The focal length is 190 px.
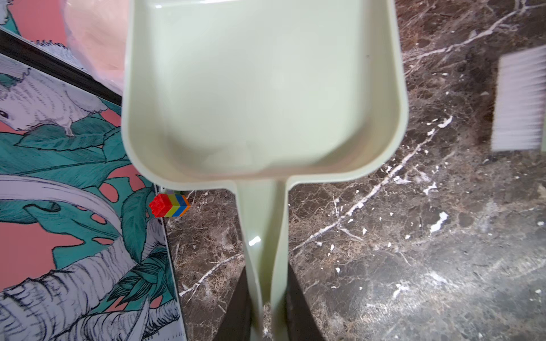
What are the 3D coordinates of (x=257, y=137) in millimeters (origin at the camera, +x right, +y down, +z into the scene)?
(-5, -14, 105)

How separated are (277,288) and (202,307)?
397 millimetres

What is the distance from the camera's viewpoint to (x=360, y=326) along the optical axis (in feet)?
0.90

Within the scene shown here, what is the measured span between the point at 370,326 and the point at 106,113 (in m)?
0.73

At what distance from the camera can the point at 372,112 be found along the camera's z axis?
9.2cm

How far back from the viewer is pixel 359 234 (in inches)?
11.67

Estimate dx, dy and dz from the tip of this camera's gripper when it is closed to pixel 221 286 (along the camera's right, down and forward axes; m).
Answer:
(-0.088, 0.168, 0.274)

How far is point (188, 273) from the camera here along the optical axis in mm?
402

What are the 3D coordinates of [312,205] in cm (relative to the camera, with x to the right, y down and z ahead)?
(7.7, 6.6, 33.1)

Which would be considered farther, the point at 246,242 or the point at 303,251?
the point at 303,251

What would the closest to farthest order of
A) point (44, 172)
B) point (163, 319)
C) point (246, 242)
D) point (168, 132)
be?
1. point (246, 242)
2. point (168, 132)
3. point (44, 172)
4. point (163, 319)

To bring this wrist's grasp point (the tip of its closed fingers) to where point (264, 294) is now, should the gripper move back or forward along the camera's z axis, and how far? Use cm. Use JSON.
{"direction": "back", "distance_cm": 2.2}

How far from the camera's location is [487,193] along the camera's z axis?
0.817 ft

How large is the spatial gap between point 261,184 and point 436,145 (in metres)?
0.32

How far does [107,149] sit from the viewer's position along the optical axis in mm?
478

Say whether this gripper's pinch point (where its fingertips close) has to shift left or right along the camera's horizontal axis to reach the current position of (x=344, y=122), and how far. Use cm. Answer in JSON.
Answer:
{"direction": "right", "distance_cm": 4.1}

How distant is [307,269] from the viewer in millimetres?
316

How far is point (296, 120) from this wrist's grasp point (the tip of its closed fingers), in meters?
0.08

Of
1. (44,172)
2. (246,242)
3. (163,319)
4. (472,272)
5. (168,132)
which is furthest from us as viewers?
(163,319)

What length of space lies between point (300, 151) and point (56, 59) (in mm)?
648

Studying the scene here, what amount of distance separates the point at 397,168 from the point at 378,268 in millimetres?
141

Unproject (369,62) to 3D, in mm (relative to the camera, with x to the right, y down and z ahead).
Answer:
(51, -48, 96)

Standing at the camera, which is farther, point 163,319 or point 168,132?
point 163,319

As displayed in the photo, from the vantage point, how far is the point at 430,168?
27.7cm

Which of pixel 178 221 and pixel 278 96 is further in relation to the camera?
pixel 178 221

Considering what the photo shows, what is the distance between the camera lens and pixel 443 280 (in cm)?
25.0

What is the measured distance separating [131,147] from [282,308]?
0.277 ft
